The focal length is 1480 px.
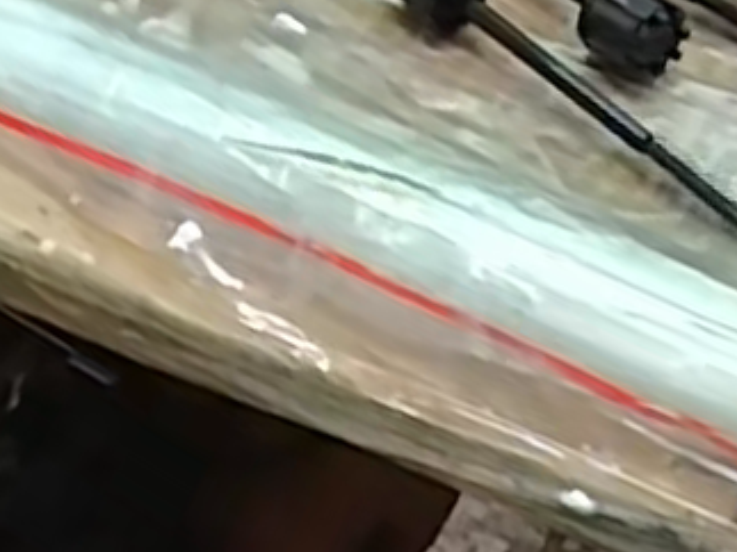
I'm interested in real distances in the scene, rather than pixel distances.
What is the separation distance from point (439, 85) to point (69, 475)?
0.151 meters

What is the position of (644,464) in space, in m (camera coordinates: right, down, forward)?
(0.038, 0.026, 0.206)

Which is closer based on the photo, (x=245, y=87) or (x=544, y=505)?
(x=544, y=505)

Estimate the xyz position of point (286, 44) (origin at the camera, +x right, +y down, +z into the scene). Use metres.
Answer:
(-0.015, -0.043, 0.274)

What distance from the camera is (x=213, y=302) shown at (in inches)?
9.14

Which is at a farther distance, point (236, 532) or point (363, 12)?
point (236, 532)

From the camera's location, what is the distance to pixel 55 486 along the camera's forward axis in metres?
0.362

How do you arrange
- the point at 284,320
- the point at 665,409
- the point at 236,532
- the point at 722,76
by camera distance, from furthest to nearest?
the point at 236,532 > the point at 722,76 > the point at 284,320 > the point at 665,409

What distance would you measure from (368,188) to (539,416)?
44mm

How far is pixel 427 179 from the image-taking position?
0.227m

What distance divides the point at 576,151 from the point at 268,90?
5.5 cm

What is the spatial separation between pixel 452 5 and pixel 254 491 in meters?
0.145

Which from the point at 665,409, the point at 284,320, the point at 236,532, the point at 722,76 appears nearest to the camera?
the point at 665,409

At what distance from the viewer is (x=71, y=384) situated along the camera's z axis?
1.255 feet

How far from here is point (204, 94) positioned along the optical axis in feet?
0.811

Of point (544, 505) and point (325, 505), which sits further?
point (325, 505)

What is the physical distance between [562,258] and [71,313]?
8.2cm

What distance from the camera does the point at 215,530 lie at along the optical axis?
0.361 meters

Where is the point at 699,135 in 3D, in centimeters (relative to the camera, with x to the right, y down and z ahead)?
(5.9, -2.5, 26.1)

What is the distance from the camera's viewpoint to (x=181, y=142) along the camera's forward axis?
0.795ft

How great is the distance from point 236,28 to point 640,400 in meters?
0.112

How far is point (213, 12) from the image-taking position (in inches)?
11.03

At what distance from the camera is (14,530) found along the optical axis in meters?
0.353
